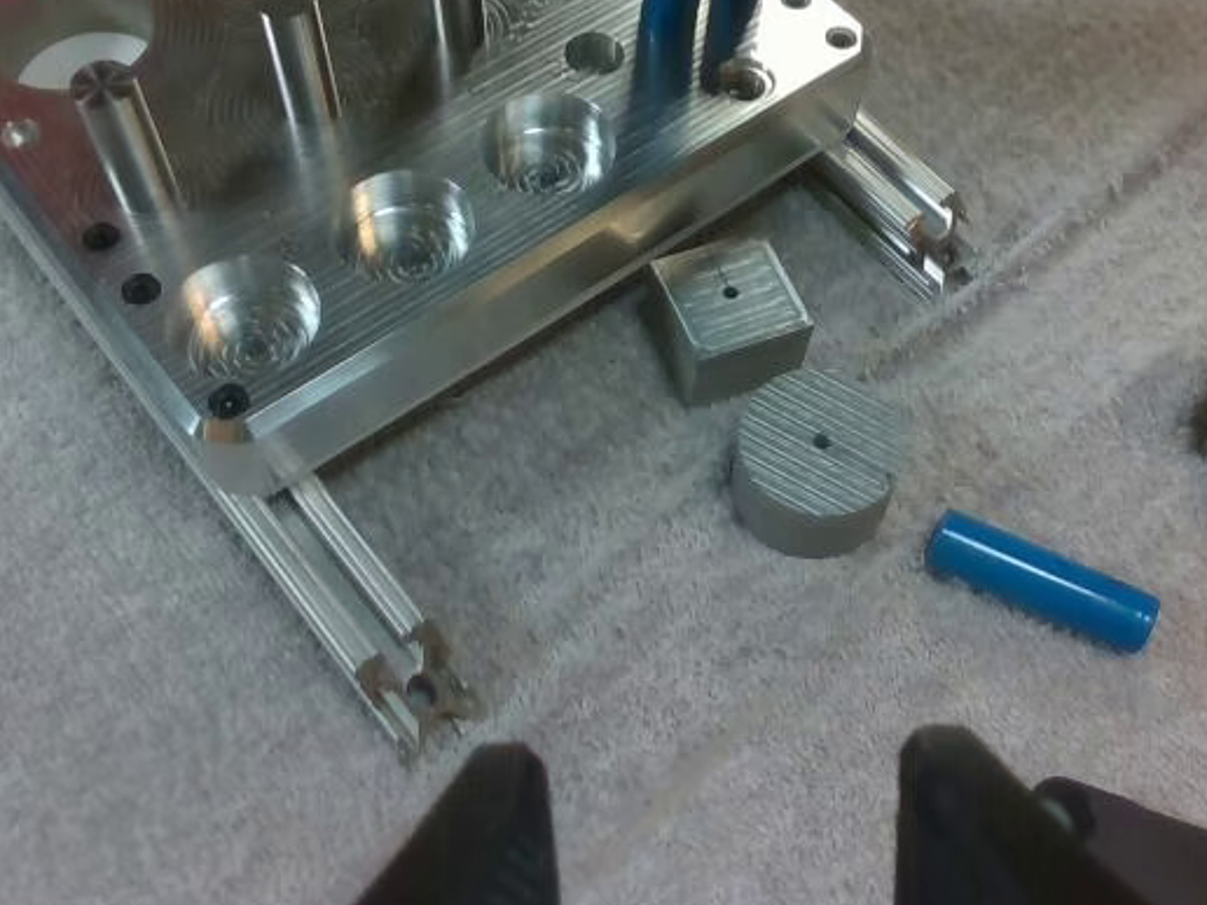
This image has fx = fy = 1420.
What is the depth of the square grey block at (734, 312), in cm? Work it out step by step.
Physical size ~ 4.5 cm
Endpoints: (657, 345), (795, 287)
Apparent size = sqrt((795 - 657)**2 + (345 - 287)**2) = 150 px
Depth = focal length * physical size / apparent size = 1420 * 4.5 / 150 = 42.6 cm
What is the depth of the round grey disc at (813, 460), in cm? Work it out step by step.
Physical size ~ 5.2 cm
Endpoints: (782, 553), (840, 380)
Apparent size = sqrt((840 - 782)**2 + (553 - 380)**2) = 182 px
Depth = focal length * physical size / apparent size = 1420 * 5.2 / 182 = 40.6 cm
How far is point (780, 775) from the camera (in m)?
0.377
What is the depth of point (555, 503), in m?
0.413
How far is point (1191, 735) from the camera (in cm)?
39.0
